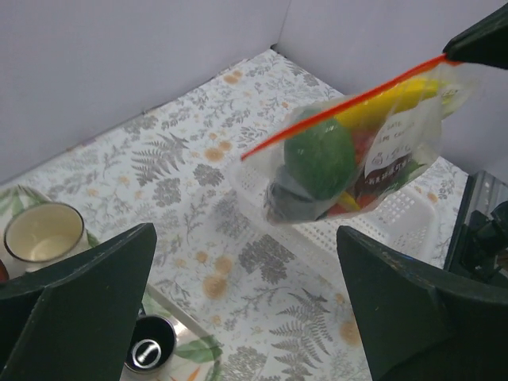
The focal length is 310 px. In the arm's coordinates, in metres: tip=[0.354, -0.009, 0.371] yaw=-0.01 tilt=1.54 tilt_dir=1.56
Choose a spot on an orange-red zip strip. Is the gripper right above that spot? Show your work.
Orange-red zip strip: at (431, 63)
Spot straight below the gripper: (178, 360)
Offset right in the image ≈ 0.146 m
Offset up in the image ≈ 0.162 m
Image right, in the arm's axes = (cos(yaw), sin(yaw)) = (cos(-0.01), sin(-0.01)) = (1.000, -0.010)
Image up, in the arm's axes = (-sin(yaw), cos(yaw)) = (0.010, 1.000)
Move = offset right × image right + offset up × image up = 0.146 × (1.000, -0.010) + 0.162 × (0.010, 1.000) = (0.148, 0.161) m
Target = tip + move = (0.354, -0.009) + (0.148, 0.161) = (0.502, 0.152) m
Distance to move = √(0.148² + 0.161²) = 0.219 m
Lined up (within 0.02 m)? 0.219 ≥ 0.02, so no
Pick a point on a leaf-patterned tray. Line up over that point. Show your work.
Leaf-patterned tray: at (194, 361)
Spot straight below the gripper: (178, 360)
Offset right in the image ≈ 0.022 m
Offset up in the image ≈ -0.001 m
Image right, in the arm's axes = (cos(yaw), sin(yaw)) = (cos(-0.01), sin(-0.01)) = (1.000, -0.010)
Image up, in the arm's axes = (-sin(yaw), cos(yaw)) = (0.010, 1.000)
Move = offset right × image right + offset up × image up = 0.022 × (1.000, -0.010) + (-0.001) × (0.010, 1.000) = (0.022, -0.001) m
Target = tip + move = (0.354, -0.009) + (0.022, -0.001) = (0.376, -0.010) m
Distance to move = √(0.022² + (-0.001)²) = 0.022 m
Lined up already (within 0.02 m)? 0.022 ≥ 0.02, so no
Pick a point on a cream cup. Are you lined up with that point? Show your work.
Cream cup: at (46, 233)
Spot straight below the gripper: (178, 360)
Offset right in the image ≈ -0.203 m
Offset up in the image ≈ 0.134 m
Image right, in the arm's axes = (cos(yaw), sin(yaw)) = (cos(-0.01), sin(-0.01)) = (1.000, -0.010)
Image up, in the arm's axes = (-sin(yaw), cos(yaw)) = (0.010, 1.000)
Move = offset right × image right + offset up × image up = -0.203 × (1.000, -0.010) + 0.134 × (0.010, 1.000) = (-0.202, 0.136) m
Target = tip + move = (0.354, -0.009) + (-0.202, 0.136) = (0.152, 0.127) m
Distance to move = √((-0.202)² + 0.136²) = 0.244 m
Lined up (within 0.02 m)? 0.244 ≥ 0.02, so no
